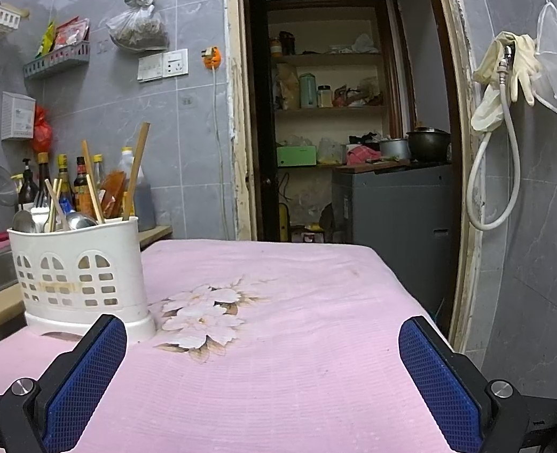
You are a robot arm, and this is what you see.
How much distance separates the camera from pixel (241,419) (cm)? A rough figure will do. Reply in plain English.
The depth of pixel (241,419) is 20cm.
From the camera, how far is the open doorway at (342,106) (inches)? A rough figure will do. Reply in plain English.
The open doorway at (342,106) sits 81in from the camera.
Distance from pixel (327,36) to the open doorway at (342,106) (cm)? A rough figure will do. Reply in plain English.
The open doorway at (342,106) and pixel (327,36) are 55cm apart.
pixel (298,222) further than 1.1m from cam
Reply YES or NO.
YES.
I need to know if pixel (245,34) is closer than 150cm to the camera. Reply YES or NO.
YES.
